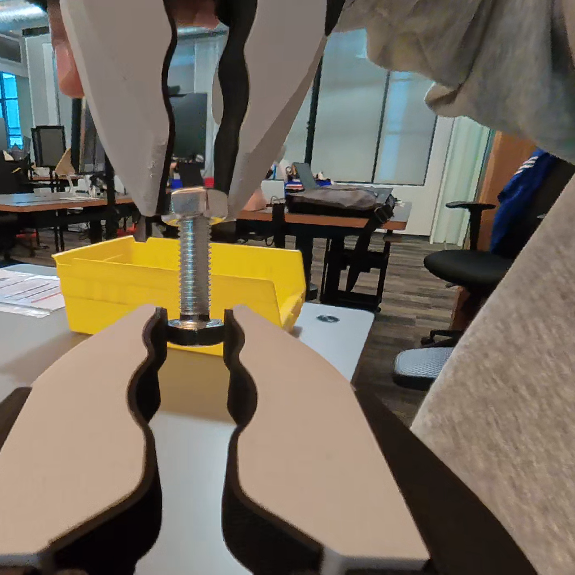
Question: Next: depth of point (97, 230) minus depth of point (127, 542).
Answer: Something like 326.5 centimeters.

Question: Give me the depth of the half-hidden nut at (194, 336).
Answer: It's roughly 12.5 centimeters from the lens.

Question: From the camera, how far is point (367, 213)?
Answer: The depth is 188.4 centimeters.

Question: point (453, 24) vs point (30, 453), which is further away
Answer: Point (453, 24) lies farther out.

